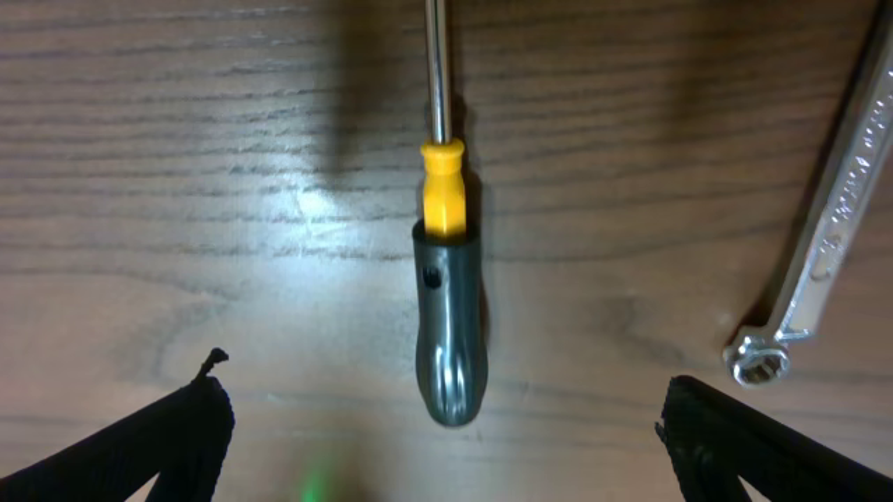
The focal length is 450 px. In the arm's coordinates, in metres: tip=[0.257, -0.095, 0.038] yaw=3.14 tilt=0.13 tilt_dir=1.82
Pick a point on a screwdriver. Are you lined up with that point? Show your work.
Screwdriver: pixel (451, 350)
Spot straight below the gripper: (438, 307)
Gap right in the image ≈ 0.004 m
Gap up in the image ≈ -0.015 m
Image right, in the arm's axes = (cos(yaw), sin(yaw)) = (cos(3.14), sin(3.14)) = (-1.000, 0.002)
Image up, in the arm's axes = (-sin(yaw), cos(yaw)) = (-0.002, -1.000)
Move = gap right × image right + gap up × image up = 0.004 × (-1.000, 0.002) + (-0.015) × (-0.002, -1.000) = (-0.004, 0.015) m
Target = tip + move = (0.257, -0.095) + (-0.004, 0.015) = (0.253, -0.080) m
Length of the move = √((-0.004)² + 0.015²) = 0.016 m
Lined up (within 0.02 m)? 0.016 < 0.02, so yes
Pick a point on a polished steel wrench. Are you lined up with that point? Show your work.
Polished steel wrench: pixel (758, 357)
Spot straight below the gripper: (438, 307)
Gap right in the image ≈ 0.106 m
Gap up in the image ≈ -0.029 m
Image right, in the arm's axes = (cos(yaw), sin(yaw)) = (cos(3.14), sin(3.14)) = (-1.000, 0.002)
Image up, in the arm's axes = (-sin(yaw), cos(yaw)) = (-0.002, -1.000)
Move = gap right × image right + gap up × image up = 0.106 × (-1.000, 0.002) + (-0.029) × (-0.002, -1.000) = (-0.106, 0.029) m
Target = tip + move = (0.257, -0.095) + (-0.106, 0.029) = (0.151, -0.066) m
Length of the move = √((-0.106)² + 0.029²) = 0.110 m
Lined up (within 0.02 m)? 0.110 ≥ 0.02, so no
